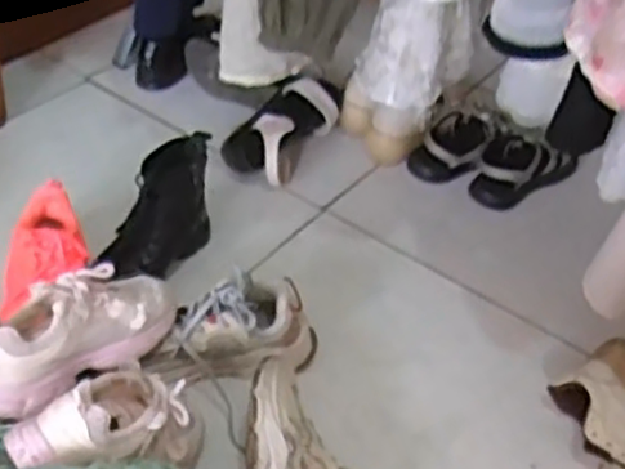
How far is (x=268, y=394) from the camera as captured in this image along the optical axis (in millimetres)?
894

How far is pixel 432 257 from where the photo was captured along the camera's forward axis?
48.05 inches

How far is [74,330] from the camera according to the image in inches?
34.39

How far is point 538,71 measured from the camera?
3.515ft

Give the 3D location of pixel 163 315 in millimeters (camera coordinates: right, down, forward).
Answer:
(-163, 88, 960)

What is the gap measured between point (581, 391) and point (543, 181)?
413 mm

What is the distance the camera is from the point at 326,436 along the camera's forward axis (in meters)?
0.99

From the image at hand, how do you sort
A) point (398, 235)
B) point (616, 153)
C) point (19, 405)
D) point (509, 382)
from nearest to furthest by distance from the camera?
point (19, 405) → point (616, 153) → point (509, 382) → point (398, 235)

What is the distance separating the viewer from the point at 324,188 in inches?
50.97

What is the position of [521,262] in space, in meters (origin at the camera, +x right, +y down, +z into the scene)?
(0.282, 0.037, 1.208)

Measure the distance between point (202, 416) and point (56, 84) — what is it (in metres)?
0.69

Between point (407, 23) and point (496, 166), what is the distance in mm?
435

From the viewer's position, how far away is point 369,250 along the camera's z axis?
121.8cm

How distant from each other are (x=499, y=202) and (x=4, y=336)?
31.19 inches

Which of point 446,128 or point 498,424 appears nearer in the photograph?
point 498,424

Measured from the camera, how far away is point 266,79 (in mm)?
1163

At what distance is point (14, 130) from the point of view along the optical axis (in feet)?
4.31

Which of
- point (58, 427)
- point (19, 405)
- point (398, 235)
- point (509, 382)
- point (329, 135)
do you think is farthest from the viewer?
point (329, 135)

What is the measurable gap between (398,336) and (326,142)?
1.249ft

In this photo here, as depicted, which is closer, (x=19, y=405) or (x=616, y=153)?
(x=19, y=405)

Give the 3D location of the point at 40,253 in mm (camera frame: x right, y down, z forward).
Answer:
(-315, 22, 1013)

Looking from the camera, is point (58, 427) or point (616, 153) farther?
point (616, 153)

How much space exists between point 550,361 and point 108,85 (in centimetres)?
81.7
